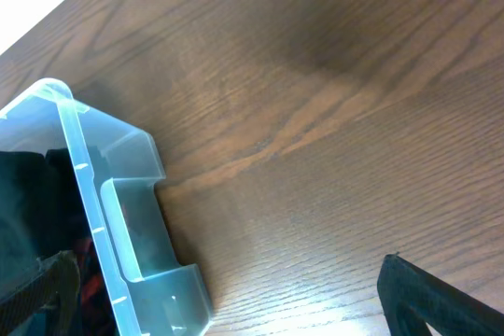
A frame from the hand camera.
How far apart are the jaw tips and the container seen at (46, 121), in cm? Tell me briefly.
Roughly 26.3 centimeters.
